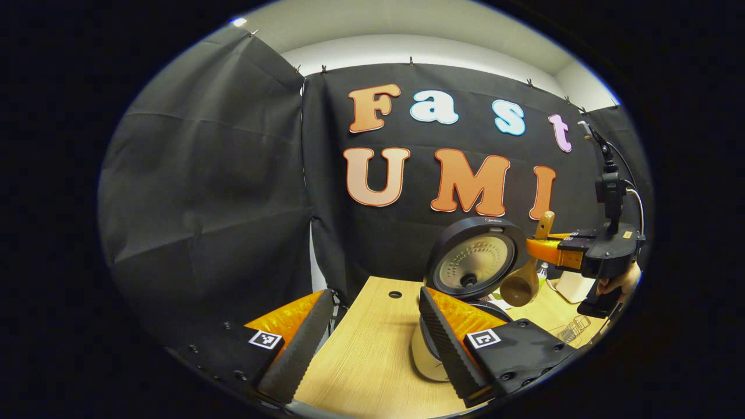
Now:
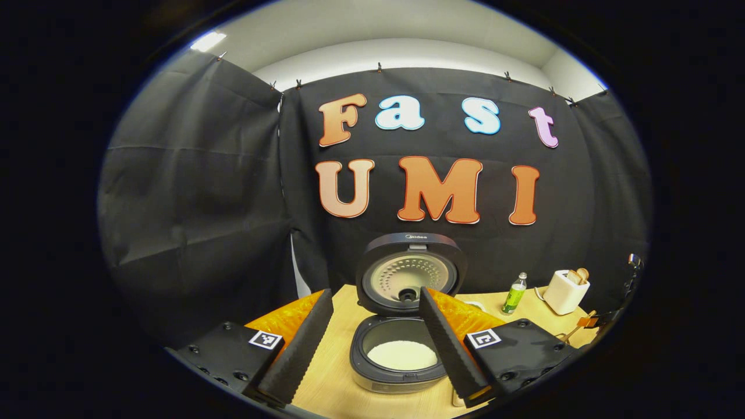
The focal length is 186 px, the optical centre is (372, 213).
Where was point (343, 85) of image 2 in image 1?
[374, 75]
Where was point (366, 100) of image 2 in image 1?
[400, 91]
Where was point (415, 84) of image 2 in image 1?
[447, 81]
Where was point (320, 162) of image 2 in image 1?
[350, 148]
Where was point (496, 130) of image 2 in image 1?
[522, 132]
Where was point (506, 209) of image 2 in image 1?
[527, 204]
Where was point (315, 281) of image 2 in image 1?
[333, 275]
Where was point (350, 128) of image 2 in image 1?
[384, 117]
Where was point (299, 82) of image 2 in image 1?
[324, 68]
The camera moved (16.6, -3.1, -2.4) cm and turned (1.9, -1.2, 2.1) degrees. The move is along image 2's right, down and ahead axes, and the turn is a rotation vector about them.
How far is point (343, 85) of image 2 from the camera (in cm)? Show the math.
Match in image 1: (374, 75)
Lens distortion: too large to triangulate
Estimated depth ~ 83.0 cm
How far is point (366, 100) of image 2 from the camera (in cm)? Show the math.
Match in image 1: (400, 91)
Lens distortion: too large to triangulate
Estimated depth ~ 81.3 cm
